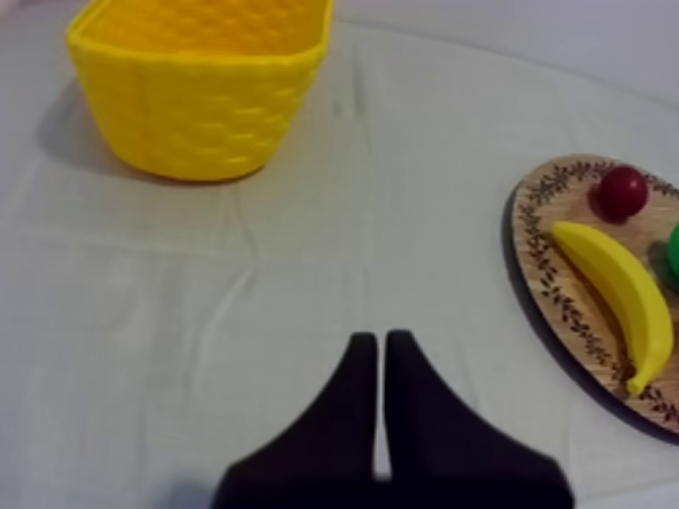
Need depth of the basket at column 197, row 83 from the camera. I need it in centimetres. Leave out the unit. 32.5
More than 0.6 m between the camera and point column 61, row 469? no
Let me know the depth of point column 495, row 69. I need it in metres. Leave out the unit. 0.639
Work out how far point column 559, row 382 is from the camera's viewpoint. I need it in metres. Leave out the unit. 0.331
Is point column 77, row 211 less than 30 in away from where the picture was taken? yes
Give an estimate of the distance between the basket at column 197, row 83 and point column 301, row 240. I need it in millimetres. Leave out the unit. 138
